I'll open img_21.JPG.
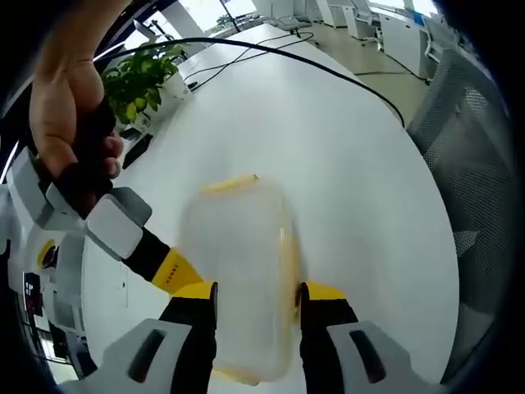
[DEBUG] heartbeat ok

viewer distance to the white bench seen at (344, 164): 8 in
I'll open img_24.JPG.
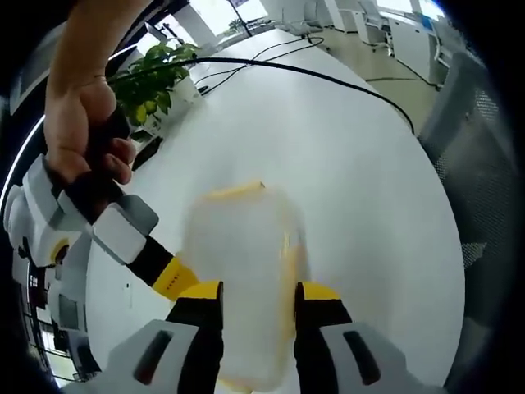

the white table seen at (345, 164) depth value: 8 in
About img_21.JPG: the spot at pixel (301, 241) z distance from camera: 7 in
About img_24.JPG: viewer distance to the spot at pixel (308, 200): 8 in
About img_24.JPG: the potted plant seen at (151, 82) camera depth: 14 in
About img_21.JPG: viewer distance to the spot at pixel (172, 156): 14 in
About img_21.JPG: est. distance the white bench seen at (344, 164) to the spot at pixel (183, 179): 11 in
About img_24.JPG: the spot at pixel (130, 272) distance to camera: 12 in
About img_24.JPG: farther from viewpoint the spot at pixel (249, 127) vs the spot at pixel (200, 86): the spot at pixel (200, 86)
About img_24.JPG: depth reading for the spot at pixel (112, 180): 3 in
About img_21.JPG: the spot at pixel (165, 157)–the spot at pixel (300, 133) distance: 12 in
